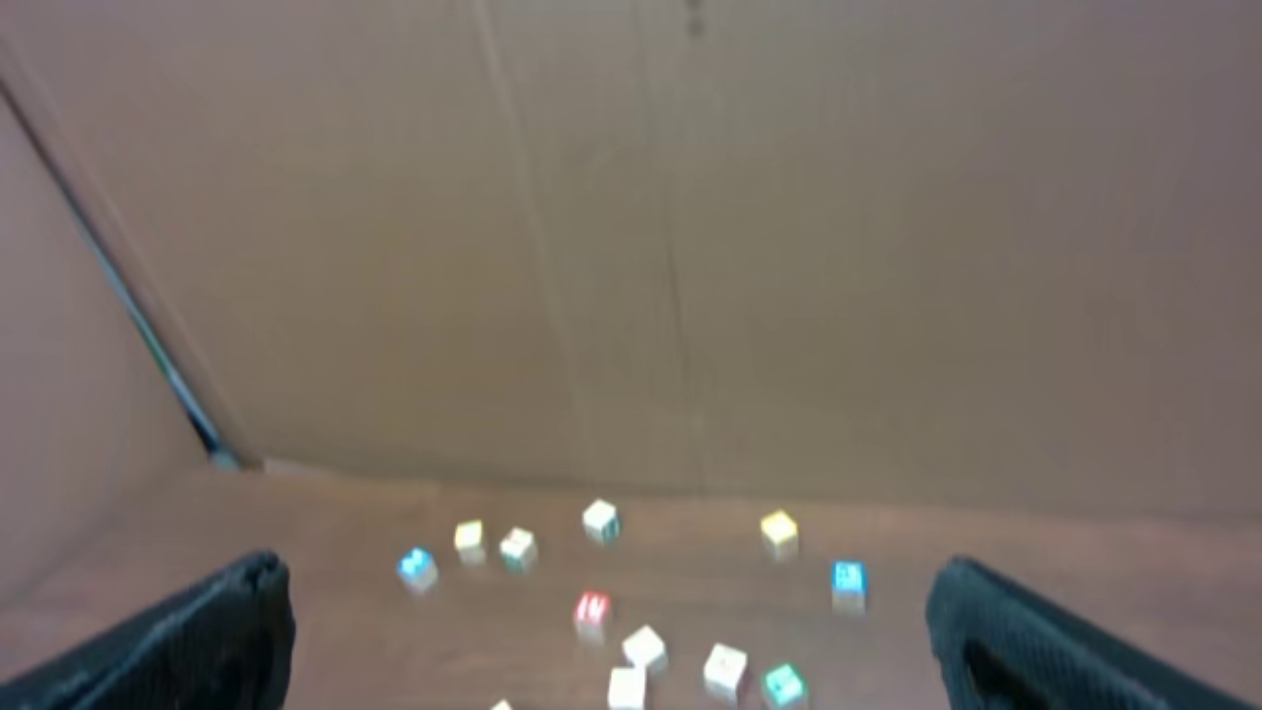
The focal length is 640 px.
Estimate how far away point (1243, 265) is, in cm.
50.5
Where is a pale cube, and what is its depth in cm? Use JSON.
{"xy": [730, 661], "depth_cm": 55.8}
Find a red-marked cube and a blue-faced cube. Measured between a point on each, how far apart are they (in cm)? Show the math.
Red-marked cube: pixel (594, 610), depth ~ 62.9 cm
Blue-faced cube: pixel (848, 570), depth ~ 61.4 cm
Offset in the image plane ~ 24.9 cm
Depth offset = 62.9 - 61.4 = 1.5 cm
Straight-line distance = sqrt(offset in the image plane**2 + depth offset**2) = sqrt(24.9**2 + 1.5**2) = 24.9 cm
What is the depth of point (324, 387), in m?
0.945
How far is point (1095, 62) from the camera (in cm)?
46.2
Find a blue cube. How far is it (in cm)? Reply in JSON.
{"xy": [419, 570], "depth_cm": 72.6}
